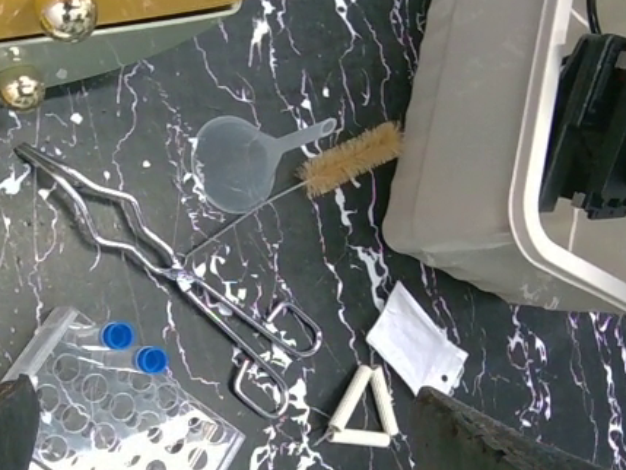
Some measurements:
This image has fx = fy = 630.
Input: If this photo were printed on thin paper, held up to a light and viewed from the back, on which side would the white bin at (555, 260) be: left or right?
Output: Left.
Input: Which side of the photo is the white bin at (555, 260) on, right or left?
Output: Right.
